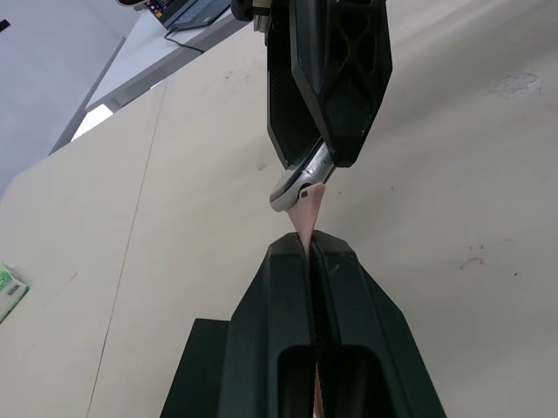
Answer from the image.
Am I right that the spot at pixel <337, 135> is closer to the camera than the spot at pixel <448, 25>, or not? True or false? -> True.
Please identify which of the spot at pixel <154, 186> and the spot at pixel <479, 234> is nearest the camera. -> The spot at pixel <479, 234>.
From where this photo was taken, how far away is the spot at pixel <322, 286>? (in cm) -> 7.1 cm.
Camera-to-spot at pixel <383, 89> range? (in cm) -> 9.8 cm.
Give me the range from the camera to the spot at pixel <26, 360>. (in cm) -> 29.3 cm.
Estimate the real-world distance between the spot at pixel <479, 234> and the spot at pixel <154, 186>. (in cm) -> 32.0 cm.
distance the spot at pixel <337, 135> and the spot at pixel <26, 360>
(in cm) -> 34.3 cm.
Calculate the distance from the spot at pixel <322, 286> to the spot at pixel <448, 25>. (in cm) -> 30.0 cm.
